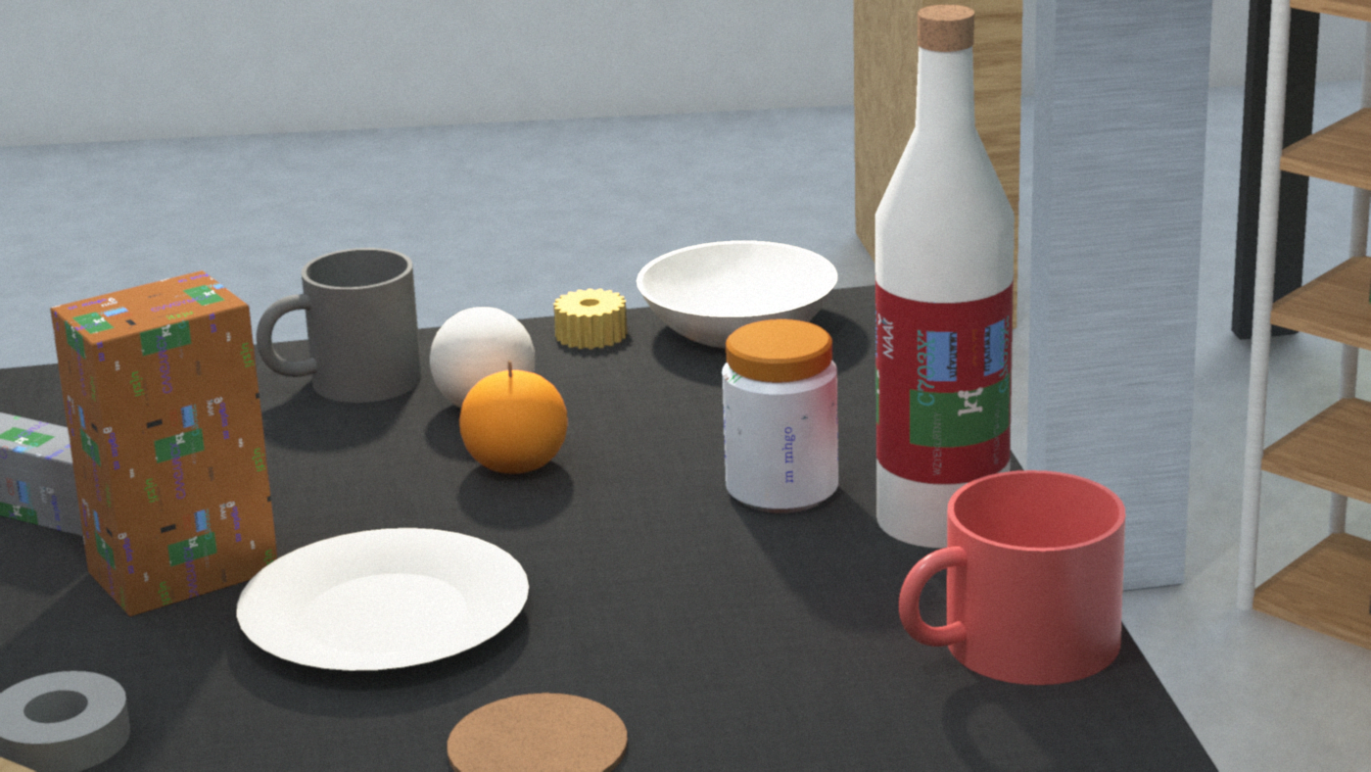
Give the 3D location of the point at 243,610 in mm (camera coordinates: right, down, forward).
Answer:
(-238, 121, 1414)

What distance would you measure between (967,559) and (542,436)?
325 mm

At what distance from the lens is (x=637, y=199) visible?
4451 millimetres

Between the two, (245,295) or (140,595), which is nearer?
(140,595)

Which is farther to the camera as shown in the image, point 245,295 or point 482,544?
point 245,295

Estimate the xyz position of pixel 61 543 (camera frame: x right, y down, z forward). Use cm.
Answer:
(-36.3, 9.1, 152.5)

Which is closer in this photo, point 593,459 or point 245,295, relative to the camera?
point 593,459

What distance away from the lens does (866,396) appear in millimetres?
1672

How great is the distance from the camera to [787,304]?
1.79 metres

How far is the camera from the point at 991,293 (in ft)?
4.68

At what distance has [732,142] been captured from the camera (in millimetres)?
4702

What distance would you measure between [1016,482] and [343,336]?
49.0 cm

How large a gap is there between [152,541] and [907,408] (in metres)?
0.42

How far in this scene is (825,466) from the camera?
1.52 metres

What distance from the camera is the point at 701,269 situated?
5.949ft

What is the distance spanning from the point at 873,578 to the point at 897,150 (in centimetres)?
249.8

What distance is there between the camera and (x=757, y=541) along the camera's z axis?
1497mm
